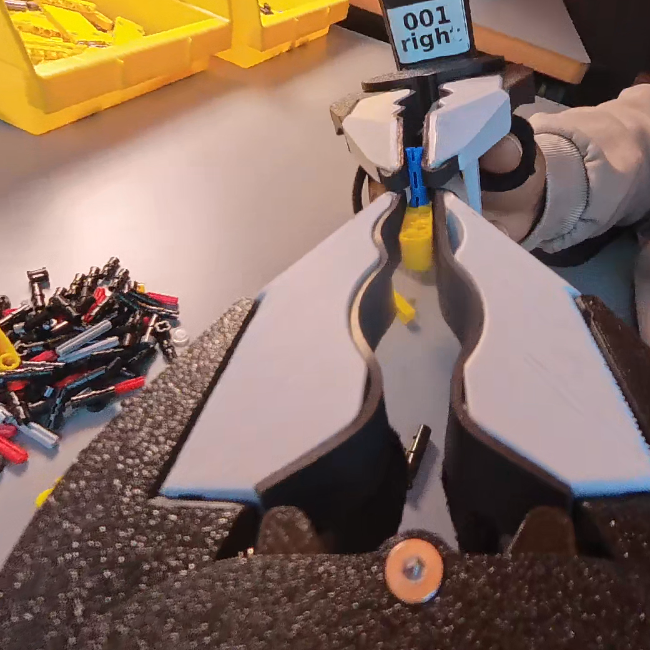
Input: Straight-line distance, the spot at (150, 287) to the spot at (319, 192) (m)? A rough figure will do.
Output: 0.15 metres
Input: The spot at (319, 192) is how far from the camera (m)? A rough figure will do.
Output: 0.39 metres
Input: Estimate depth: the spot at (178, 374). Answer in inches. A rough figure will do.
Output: 3 inches
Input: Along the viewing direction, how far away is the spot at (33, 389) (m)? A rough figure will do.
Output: 0.25 metres
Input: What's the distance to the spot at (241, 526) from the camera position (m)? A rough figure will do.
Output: 0.07 metres
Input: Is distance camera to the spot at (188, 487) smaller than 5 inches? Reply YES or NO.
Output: YES
